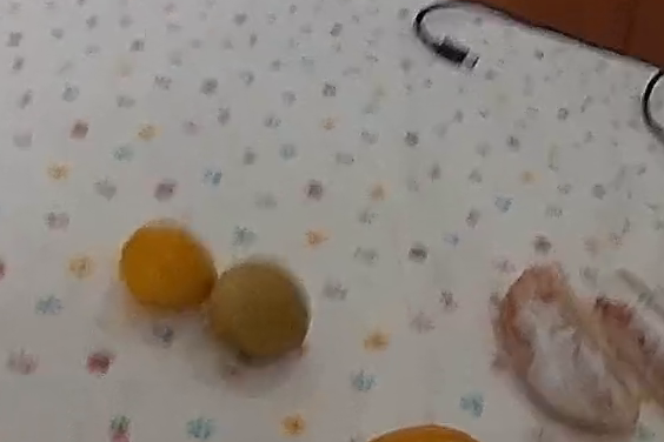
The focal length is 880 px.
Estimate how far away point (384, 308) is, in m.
0.277
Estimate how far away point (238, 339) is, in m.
0.231
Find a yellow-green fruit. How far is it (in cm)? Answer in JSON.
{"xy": [259, 308], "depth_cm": 23.0}
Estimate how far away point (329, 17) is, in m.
0.479
